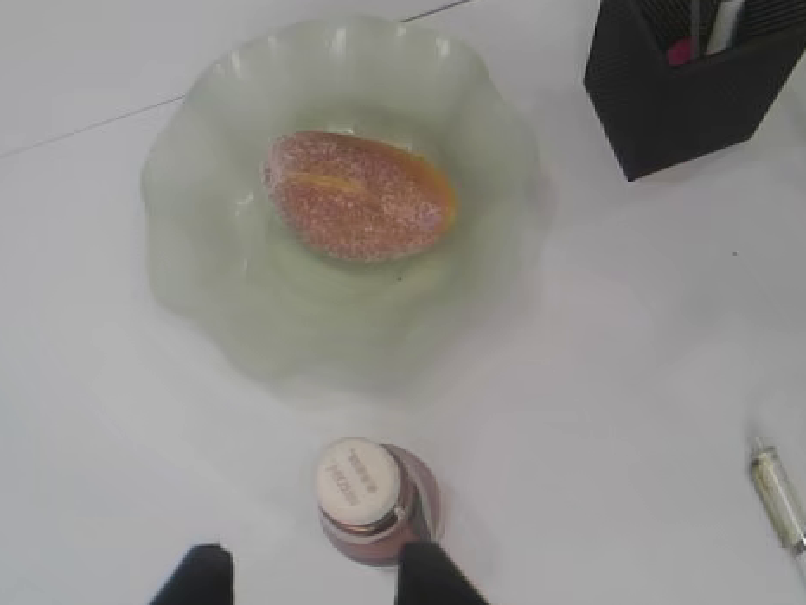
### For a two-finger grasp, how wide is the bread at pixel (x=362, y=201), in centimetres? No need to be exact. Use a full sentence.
The breadth of the bread at pixel (x=362, y=201) is about 6cm.

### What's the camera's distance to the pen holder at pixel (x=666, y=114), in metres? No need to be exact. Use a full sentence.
From the lens, the pen holder at pixel (x=666, y=114) is about 0.42m away.

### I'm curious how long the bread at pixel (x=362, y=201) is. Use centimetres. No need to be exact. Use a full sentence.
The longest visible dimension of the bread at pixel (x=362, y=201) is 11cm.

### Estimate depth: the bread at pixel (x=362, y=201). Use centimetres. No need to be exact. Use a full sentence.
Along the camera's viewing axis, the bread at pixel (x=362, y=201) is 45cm out.

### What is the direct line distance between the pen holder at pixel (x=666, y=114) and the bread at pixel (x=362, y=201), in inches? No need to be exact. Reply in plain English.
Straight-line distance, the pen holder at pixel (x=666, y=114) to the bread at pixel (x=362, y=201): 6in.

